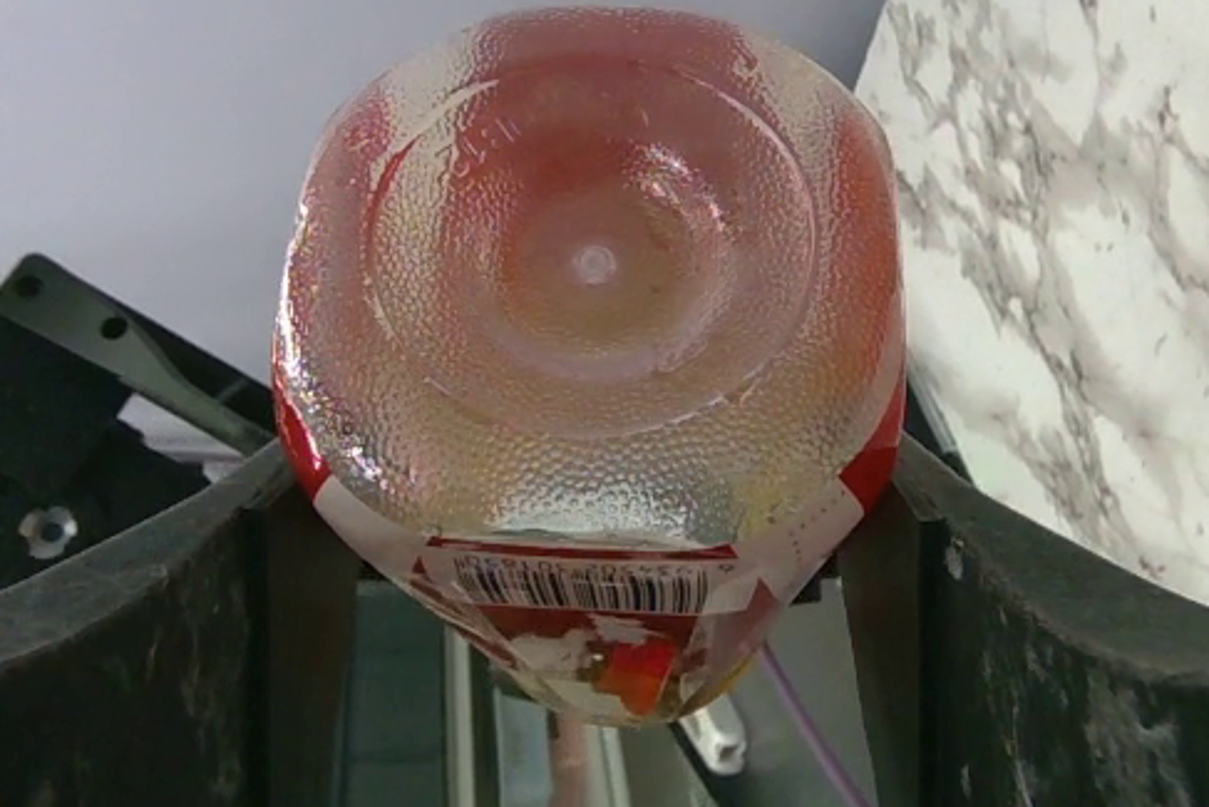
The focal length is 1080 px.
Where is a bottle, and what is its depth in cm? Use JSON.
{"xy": [592, 316], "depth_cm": 10.7}
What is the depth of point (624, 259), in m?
0.108
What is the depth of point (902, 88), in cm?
62.7
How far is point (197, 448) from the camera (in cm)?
35.3
